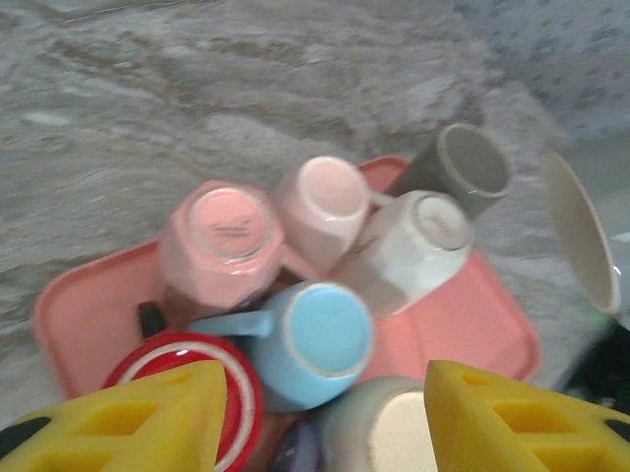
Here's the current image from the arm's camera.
Relative to the TCP, is the handle at (250,324) off to the right?
a: No
b: Yes
a
Which side of the fingers is the light blue mug at (307,344) on, and how far over?
0.4 in to the left
Estimate how much forward motion is left before the fingertips draw even with the light blue mug at (307,344).
a: 2.7 in
b: 3.8 in
b
